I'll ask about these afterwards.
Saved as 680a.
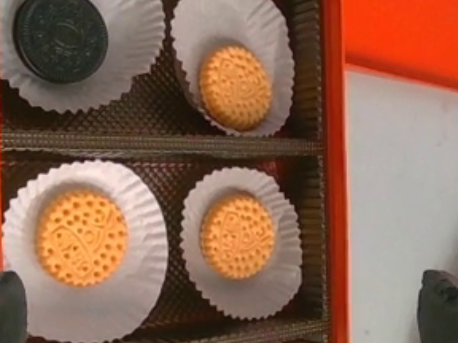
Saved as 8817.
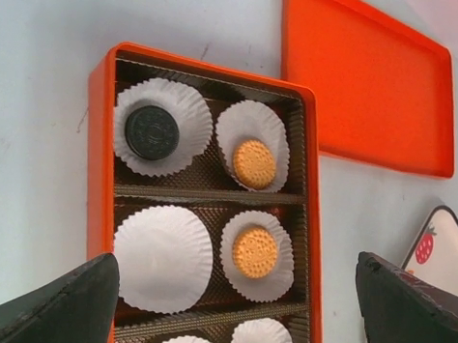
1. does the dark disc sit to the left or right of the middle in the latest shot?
Left
